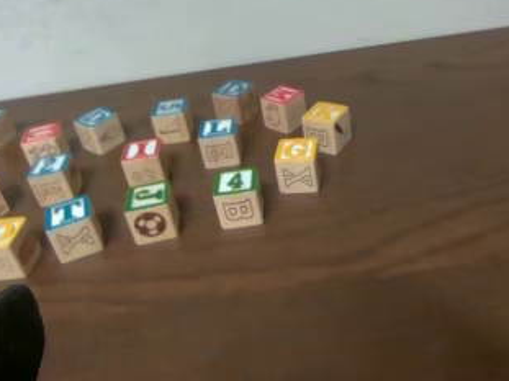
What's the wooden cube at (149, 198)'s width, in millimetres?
Around 33 millimetres
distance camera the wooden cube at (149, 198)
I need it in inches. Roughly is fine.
Around 14 inches
